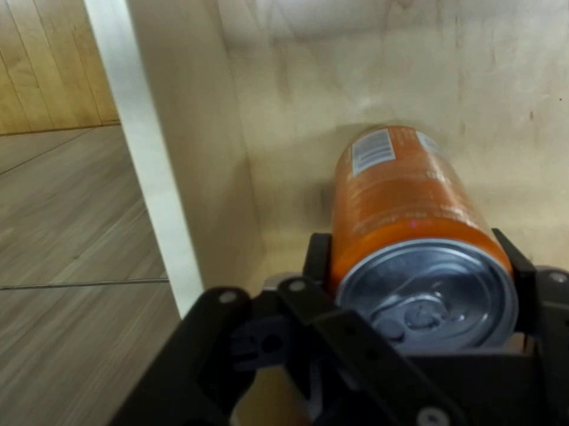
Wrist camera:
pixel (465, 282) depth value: 12.6 cm.
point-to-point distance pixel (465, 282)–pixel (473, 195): 11.5 cm.
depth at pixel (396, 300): 13.1 cm.
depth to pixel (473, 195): 22.6 cm.
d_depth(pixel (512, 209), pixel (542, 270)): 10.1 cm.
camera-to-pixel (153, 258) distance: 37.5 cm.
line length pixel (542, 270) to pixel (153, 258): 31.3 cm.
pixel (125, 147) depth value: 72.9 cm.
